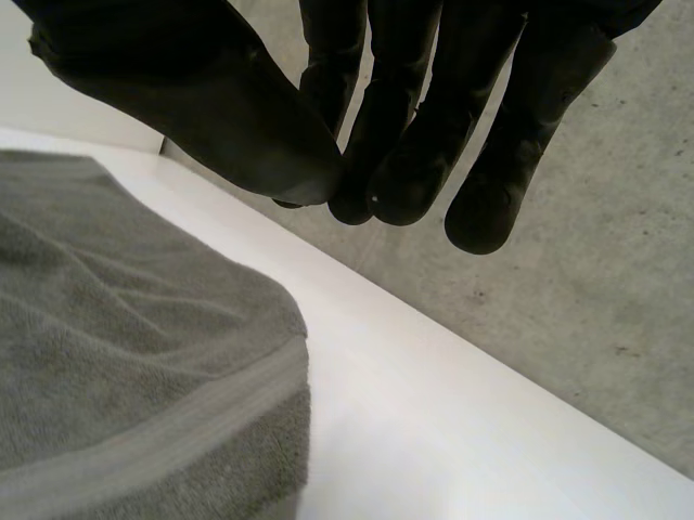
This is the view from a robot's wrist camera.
please estimate depth for the surface at column 643, row 31
(A) 90 cm
(B) 55 cm
B
please estimate depth for the surface at column 401, row 393
(A) 171 cm
(B) 90 cm
(C) 47 cm
C
please estimate depth for the surface at column 294, row 281
(A) 61 cm
(B) 29 cm
A
